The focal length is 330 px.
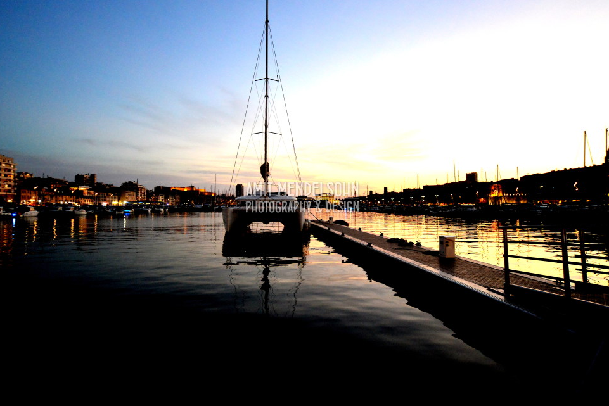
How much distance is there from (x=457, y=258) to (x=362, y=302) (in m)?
5.00

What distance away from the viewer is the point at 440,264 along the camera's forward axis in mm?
10667

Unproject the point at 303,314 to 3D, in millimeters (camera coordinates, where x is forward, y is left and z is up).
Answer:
(7577, 31, -2514)

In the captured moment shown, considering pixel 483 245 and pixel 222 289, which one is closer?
pixel 222 289

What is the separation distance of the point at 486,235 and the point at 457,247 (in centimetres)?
1212

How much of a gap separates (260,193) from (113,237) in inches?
529

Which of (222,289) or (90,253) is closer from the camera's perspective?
(222,289)

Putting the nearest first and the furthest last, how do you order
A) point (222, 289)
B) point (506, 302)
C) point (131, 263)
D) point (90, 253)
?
point (506, 302)
point (222, 289)
point (131, 263)
point (90, 253)

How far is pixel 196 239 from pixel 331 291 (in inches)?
728

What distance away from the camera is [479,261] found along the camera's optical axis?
10.9 meters

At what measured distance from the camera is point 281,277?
38.4ft

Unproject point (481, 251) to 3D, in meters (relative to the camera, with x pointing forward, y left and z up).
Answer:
(19.05, -10.02, -2.77)

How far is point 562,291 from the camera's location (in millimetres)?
6375

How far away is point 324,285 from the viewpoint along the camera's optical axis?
10.6 meters

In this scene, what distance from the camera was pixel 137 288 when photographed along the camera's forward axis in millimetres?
9943

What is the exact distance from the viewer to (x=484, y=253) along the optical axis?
18.5 meters

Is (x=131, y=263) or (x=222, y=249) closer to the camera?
(x=131, y=263)

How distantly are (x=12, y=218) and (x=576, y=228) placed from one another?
274 ft

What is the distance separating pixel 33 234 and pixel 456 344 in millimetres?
35871

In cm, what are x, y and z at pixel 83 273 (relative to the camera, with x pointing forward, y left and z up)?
(1206, 797, -257)

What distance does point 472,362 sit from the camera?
5.20 meters

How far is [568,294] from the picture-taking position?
17.3ft

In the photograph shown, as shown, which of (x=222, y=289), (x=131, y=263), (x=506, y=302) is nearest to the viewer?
(x=506, y=302)
